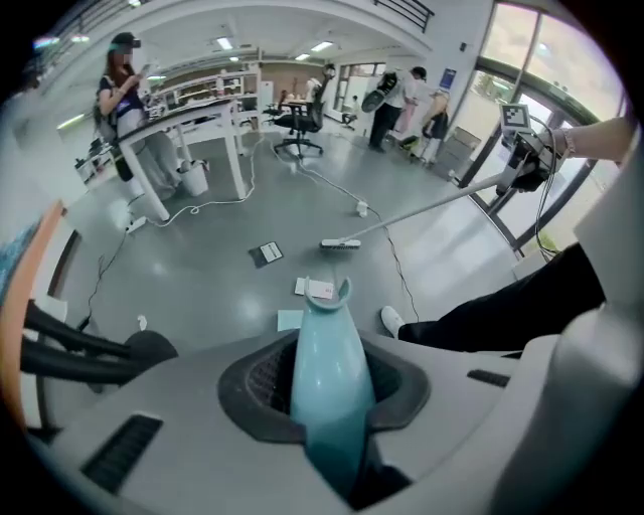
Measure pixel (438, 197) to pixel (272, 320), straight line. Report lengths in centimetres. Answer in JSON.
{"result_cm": 258.4}
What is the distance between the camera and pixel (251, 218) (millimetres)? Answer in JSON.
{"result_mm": 1077}
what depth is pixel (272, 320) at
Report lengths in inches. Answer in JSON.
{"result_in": 28.4}
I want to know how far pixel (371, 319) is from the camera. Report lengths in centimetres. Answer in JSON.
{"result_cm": 79.7}
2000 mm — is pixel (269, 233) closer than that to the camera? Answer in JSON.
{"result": true}
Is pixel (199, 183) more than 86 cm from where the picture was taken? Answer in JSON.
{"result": true}
